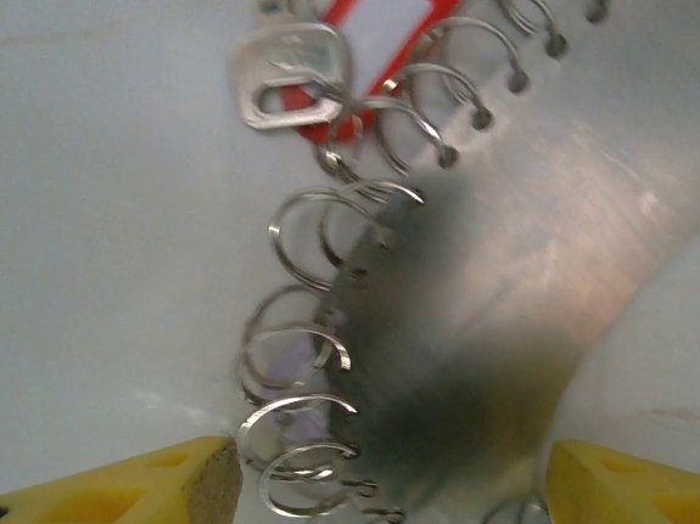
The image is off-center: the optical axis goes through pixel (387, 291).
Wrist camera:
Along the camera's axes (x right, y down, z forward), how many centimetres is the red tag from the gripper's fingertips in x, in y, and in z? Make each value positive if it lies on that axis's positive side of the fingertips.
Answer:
(0.5, -8.9, 0.5)
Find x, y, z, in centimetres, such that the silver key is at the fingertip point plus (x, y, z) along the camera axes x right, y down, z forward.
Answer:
(-2.1, -8.6, 0.8)
